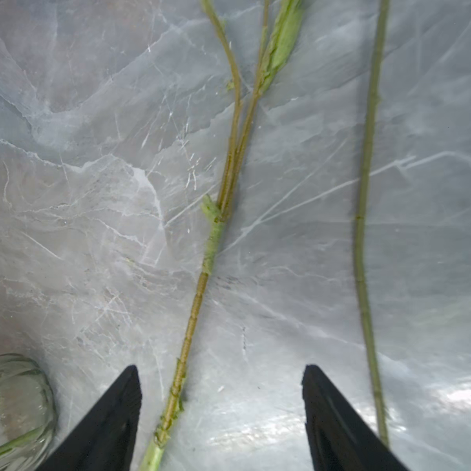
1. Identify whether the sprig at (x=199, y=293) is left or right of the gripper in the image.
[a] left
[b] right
[a]
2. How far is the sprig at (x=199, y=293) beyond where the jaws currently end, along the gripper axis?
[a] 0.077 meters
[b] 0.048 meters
[a]
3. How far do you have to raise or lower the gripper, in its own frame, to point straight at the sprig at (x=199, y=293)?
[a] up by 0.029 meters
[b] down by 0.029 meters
[b]
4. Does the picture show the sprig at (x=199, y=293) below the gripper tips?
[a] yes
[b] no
[b]
